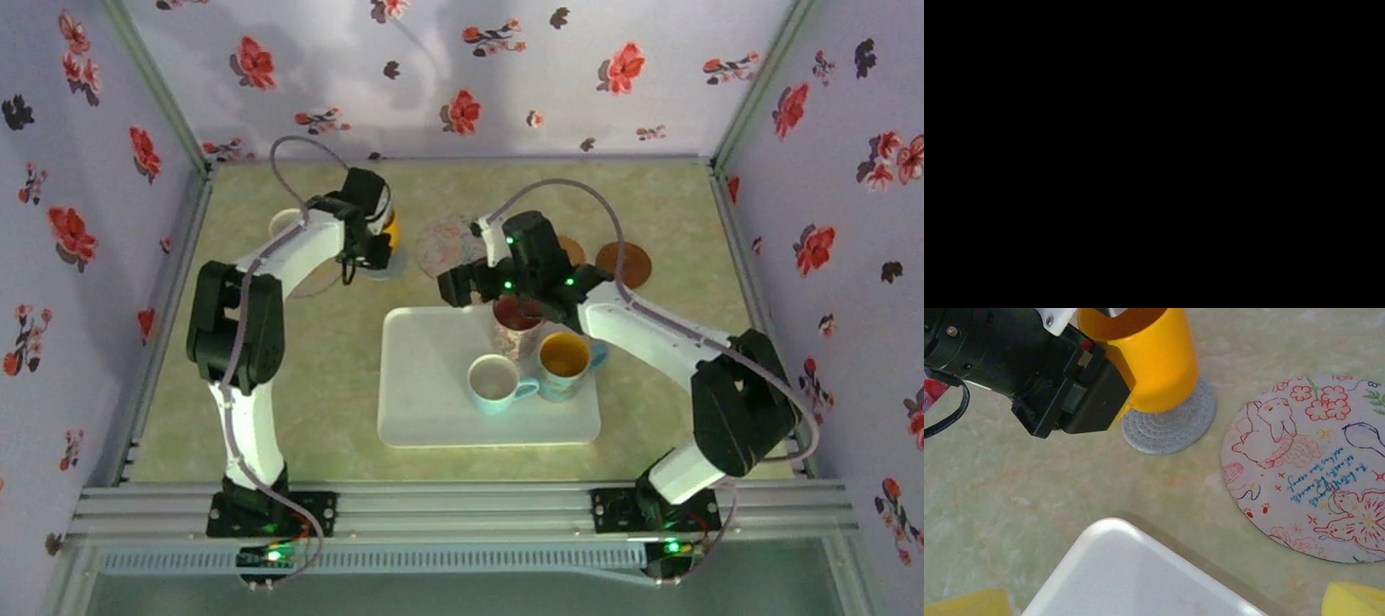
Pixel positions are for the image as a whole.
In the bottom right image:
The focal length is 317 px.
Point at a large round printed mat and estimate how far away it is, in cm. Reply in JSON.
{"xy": [1324, 472], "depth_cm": 26.2}
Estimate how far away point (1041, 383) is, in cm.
19.3
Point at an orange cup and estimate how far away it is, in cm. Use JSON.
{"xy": [1156, 362], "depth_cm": 23.8}
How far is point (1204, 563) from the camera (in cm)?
26.3
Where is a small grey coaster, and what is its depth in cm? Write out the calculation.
Location: (1174, 427)
Endpoints: (1127, 442), (1216, 402)
Size in the image = √((1216 − 1127)² + (442 − 402)²) = 98 px
Real size ≈ 10.2 cm
Depth = focal length × real size ÷ size in the image = 317 × 10.2 ÷ 98 = 33.0 cm
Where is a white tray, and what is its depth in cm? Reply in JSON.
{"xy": [1142, 614], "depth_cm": 25.6}
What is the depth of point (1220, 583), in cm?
25.1
